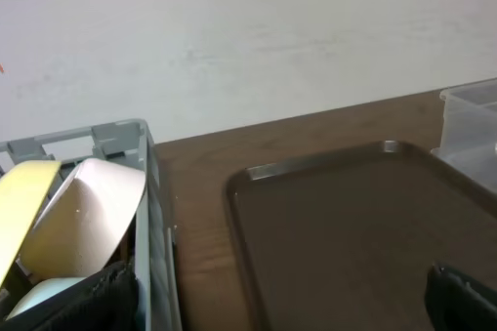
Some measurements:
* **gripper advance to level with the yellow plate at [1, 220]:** 52 millimeters
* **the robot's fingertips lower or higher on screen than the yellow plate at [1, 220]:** Lower
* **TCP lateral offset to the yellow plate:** Left: 130 millimeters
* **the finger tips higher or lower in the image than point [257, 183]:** Lower
